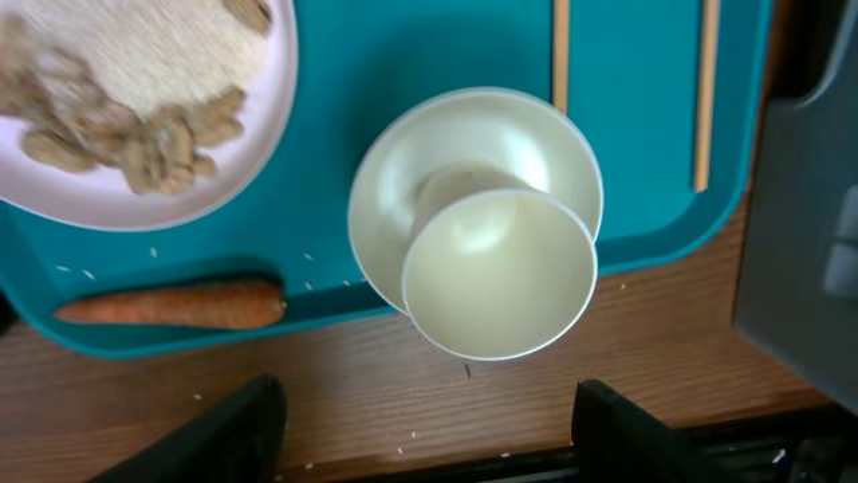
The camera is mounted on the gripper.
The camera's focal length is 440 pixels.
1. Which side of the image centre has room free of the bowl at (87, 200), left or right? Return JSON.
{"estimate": "right"}
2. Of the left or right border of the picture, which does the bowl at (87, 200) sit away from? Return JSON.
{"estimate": "right"}
